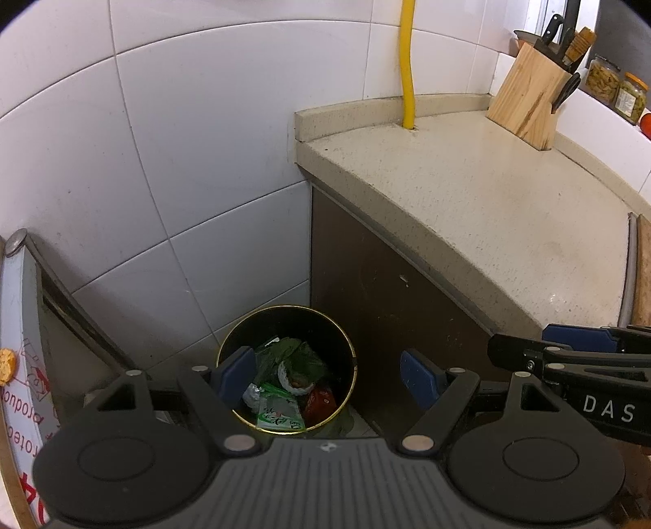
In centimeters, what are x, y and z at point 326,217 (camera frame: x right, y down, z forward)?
(-0.2, -9.7, 45.8)

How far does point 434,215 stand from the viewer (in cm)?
29.3

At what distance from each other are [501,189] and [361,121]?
8.91 inches

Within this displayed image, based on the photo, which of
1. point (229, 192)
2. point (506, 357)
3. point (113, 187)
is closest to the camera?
point (506, 357)

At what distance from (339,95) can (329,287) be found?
1.103ft

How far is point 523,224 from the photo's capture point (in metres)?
0.301

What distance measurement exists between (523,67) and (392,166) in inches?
16.98

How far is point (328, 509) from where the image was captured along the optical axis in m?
0.041

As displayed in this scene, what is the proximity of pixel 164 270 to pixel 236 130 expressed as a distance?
0.217 meters

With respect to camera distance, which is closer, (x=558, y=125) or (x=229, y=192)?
(x=229, y=192)

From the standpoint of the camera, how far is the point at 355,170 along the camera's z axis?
335 mm

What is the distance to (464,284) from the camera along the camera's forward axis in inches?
10.29

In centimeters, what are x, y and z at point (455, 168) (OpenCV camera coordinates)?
(17.4, -15.3, 36.4)

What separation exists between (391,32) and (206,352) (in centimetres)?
66.9

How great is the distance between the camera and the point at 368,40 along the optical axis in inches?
12.63

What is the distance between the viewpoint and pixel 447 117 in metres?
0.500

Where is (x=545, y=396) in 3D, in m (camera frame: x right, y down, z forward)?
(0.069, 0.036, 0.072)

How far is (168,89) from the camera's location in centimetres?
23.2

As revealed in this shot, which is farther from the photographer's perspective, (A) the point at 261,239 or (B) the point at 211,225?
(A) the point at 261,239

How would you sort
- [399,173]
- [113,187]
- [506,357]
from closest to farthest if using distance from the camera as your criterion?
1. [506,357]
2. [113,187]
3. [399,173]

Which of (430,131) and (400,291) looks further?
(430,131)

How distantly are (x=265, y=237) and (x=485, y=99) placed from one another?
0.613 metres

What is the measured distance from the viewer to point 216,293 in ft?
1.612
